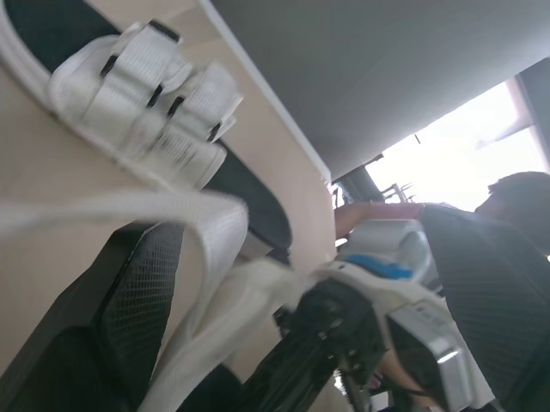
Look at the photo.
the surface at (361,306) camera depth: 7.4 inches
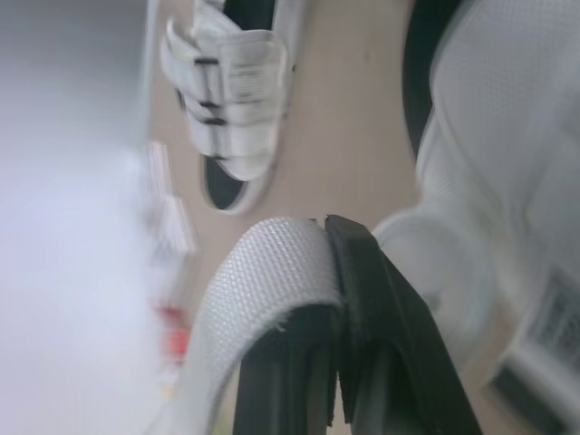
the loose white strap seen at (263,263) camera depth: 2.5 inches
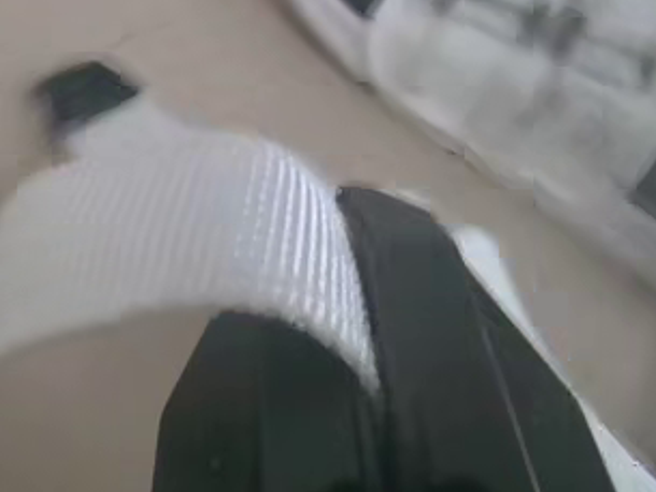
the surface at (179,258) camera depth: 2.6 inches
